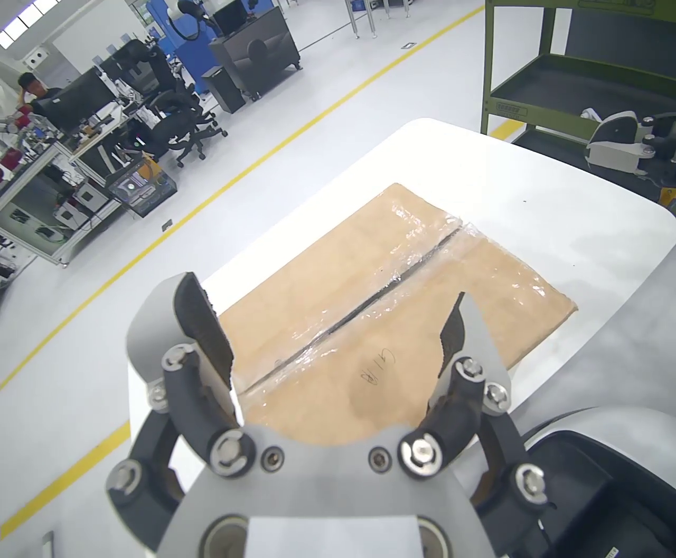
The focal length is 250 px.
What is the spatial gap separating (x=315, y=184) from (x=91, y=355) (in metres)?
2.017

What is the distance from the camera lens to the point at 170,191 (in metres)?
2.547

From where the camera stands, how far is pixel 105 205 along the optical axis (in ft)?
8.817

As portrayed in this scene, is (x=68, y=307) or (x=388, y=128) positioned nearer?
(x=388, y=128)

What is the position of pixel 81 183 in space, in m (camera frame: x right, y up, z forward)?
(-2.643, 1.046, 2.501)

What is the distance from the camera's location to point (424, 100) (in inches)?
71.32

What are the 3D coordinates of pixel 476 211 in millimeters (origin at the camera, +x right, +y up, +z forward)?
(273, 130, 462)

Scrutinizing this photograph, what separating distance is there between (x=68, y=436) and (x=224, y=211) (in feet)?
5.934

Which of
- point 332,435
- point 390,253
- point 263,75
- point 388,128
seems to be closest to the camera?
point 332,435

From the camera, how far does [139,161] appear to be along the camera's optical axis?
2.314m

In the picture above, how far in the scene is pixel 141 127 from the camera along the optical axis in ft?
10.263

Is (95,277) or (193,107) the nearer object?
(95,277)

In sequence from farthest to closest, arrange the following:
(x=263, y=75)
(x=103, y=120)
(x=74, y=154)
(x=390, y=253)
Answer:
(x=263, y=75) → (x=103, y=120) → (x=74, y=154) → (x=390, y=253)

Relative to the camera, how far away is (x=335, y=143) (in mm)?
1927

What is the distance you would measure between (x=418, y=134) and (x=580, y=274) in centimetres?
48.2

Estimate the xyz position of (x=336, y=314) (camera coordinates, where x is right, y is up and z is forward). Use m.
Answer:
(0.007, -0.035, 0.270)

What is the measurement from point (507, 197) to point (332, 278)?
38.9 cm

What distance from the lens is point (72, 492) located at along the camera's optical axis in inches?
46.74

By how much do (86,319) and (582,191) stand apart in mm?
2936

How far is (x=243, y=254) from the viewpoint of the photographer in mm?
645

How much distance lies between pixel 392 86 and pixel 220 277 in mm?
2348

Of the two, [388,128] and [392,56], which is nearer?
[388,128]

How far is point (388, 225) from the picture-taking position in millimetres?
307
